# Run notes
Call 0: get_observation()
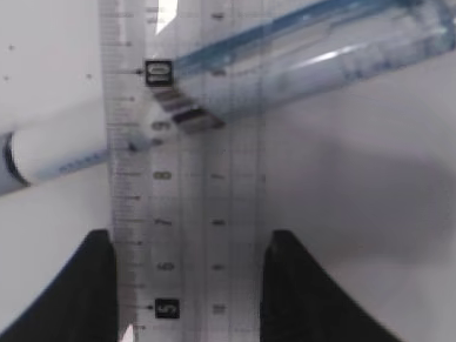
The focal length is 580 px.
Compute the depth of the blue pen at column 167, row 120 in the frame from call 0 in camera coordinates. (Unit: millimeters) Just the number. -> 113
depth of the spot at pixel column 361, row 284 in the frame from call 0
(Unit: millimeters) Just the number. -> 127
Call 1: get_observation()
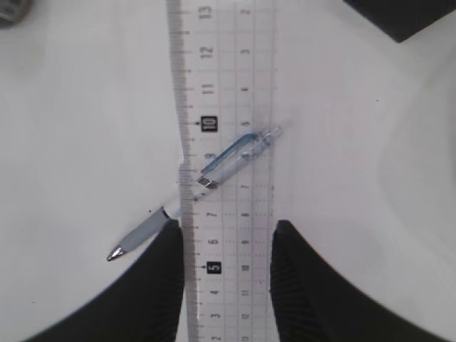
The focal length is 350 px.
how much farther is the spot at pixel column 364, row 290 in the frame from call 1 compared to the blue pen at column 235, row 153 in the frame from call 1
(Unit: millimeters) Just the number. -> 125
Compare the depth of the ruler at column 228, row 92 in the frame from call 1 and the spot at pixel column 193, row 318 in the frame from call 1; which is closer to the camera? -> ruler at column 228, row 92 in the frame from call 1
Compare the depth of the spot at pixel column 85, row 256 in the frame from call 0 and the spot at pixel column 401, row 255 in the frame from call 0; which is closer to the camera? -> spot at pixel column 85, row 256 in the frame from call 0
